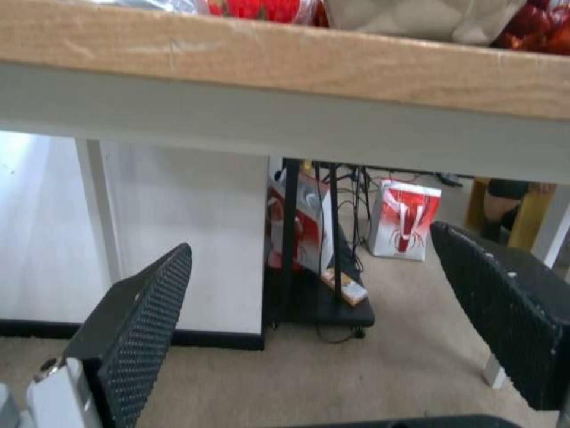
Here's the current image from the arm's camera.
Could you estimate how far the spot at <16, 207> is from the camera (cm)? It's about 82.3cm away.
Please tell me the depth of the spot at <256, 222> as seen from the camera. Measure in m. The spot at <256, 222> sits about 0.864m away.
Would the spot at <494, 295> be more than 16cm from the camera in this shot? Nope.
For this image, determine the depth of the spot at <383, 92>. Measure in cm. Roughly 13.3cm.
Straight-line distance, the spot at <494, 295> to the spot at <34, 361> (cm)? The distance is about 122.4cm.
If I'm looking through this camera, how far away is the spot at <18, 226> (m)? Around 0.842m.
